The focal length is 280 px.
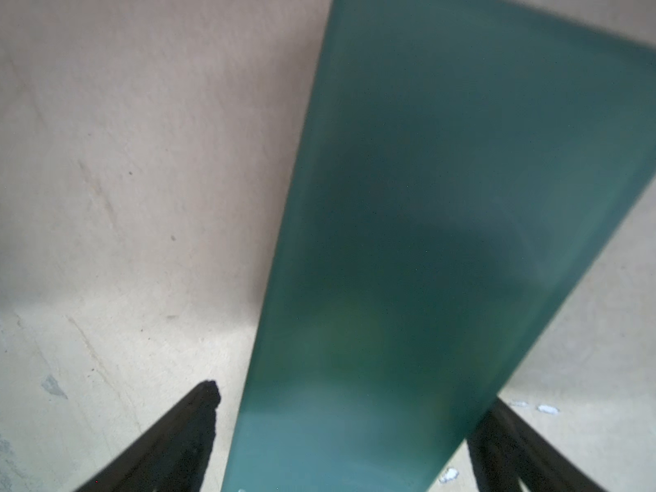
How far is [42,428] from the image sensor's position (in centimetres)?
19.5

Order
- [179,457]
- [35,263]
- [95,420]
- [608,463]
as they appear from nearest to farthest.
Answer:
[179,457] → [608,463] → [35,263] → [95,420]

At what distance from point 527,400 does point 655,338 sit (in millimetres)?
42

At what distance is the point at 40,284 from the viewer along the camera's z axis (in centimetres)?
14.6

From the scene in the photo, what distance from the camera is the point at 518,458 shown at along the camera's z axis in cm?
6.6

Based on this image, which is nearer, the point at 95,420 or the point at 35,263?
the point at 35,263

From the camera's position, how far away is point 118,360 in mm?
150

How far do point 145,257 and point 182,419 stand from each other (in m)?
0.07

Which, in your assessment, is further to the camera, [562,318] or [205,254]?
[205,254]

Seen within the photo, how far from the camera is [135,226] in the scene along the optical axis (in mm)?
118

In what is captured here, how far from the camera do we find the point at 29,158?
120mm

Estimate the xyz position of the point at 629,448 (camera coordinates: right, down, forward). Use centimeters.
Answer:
(10.9, 6.8, 9.5)

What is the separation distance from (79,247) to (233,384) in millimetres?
91

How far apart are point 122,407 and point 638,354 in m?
0.24

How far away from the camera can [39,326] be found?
15.8cm

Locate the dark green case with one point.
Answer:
(461, 212)

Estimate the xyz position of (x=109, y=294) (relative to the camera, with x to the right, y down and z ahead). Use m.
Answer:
(-0.103, 0.021, 0.135)

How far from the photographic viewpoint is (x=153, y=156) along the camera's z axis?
0.344ft
